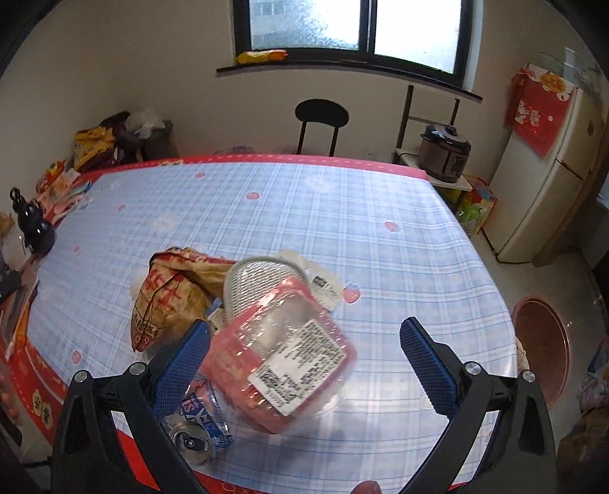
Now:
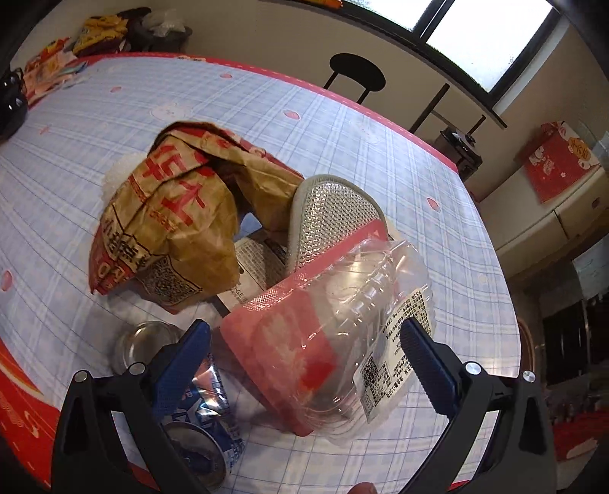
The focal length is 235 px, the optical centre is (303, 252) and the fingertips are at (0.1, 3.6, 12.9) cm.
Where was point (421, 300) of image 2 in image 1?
[316, 328]
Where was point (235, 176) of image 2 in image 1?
[194, 276]
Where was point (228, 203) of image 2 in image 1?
[196, 292]
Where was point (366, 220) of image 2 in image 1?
[283, 279]
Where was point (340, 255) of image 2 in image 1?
[257, 311]
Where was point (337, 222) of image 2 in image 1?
[259, 288]
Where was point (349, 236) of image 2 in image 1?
[268, 295]
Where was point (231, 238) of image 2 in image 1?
[203, 310]
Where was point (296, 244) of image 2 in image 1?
[229, 309]
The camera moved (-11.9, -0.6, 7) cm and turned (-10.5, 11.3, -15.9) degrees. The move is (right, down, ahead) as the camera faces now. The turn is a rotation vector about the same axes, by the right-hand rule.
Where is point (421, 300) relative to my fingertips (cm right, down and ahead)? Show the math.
Same point in image 1: (316, 328)
Lens distortion: too large to triangulate
Depth by eye ~ 13.7 cm
Right of the camera ~ 7.7 cm
Down from the camera ~ 3.1 cm
From the fingertips = (right, down, depth) - fingertips = (7.7, 3.1, 13.7) - (0.1, 3.6, 12.9) = (7.6, -0.5, 0.8) cm
Would closing now pinch that exact spot? no
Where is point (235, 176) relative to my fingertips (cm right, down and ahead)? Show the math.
Same point in image 1: (194, 276)
Lens distortion: too large to triangulate
Depth by eye ~ 13.6 cm
Right of the camera ~ -4.2 cm
Down from the camera ~ -4.7 cm
From the fingertips = (right, down, depth) - fingertips = (-4.2, -4.7, 13.6) - (0.1, 3.6, 12.9) = (-4.3, -8.3, 0.7) cm
Would closing now pinch that exact spot? no
